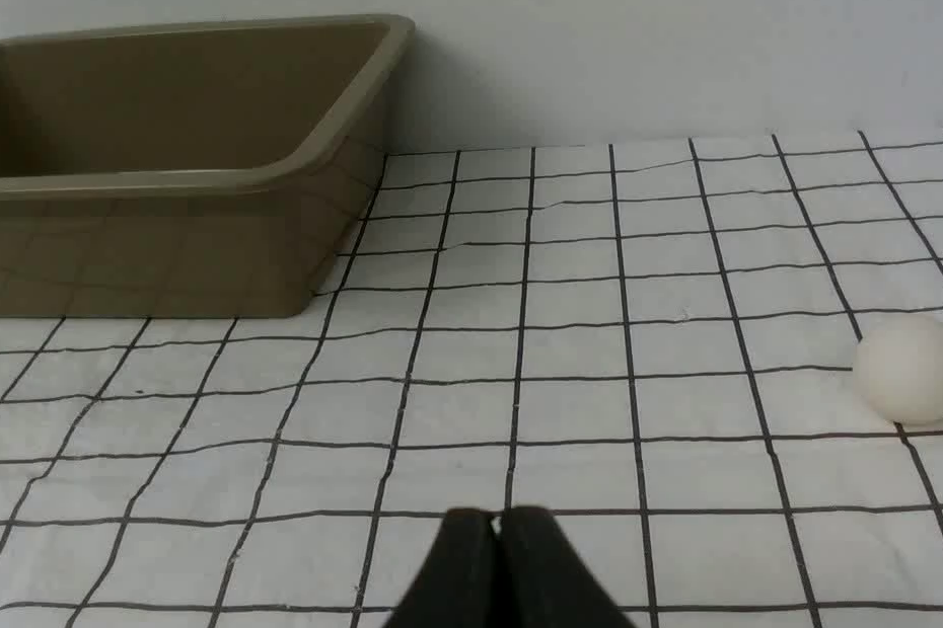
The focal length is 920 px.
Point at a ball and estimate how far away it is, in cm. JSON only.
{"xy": [913, 369], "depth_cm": 33.5}
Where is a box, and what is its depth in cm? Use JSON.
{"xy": [103, 252], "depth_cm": 43.7}
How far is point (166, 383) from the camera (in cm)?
42.5
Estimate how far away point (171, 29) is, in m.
0.58
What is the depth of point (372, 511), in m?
0.34
